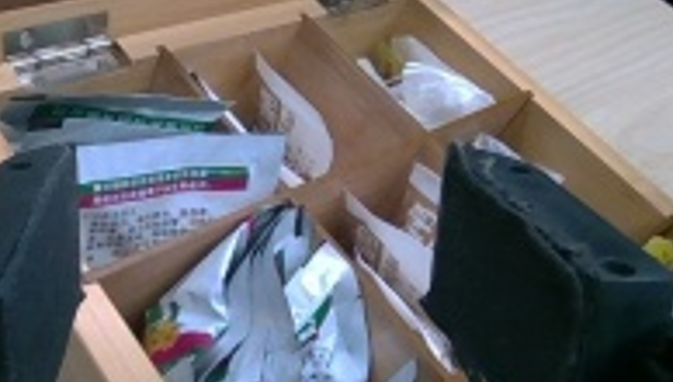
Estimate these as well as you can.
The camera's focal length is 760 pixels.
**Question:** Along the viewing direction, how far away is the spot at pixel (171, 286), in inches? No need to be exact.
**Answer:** 8

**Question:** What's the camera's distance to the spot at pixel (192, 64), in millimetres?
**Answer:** 262

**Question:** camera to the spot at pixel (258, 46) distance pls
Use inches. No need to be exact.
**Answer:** 11

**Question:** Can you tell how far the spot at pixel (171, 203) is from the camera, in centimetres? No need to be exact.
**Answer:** 21

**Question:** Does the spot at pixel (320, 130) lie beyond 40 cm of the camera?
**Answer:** No.

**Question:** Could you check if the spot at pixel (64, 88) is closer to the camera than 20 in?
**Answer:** Yes.

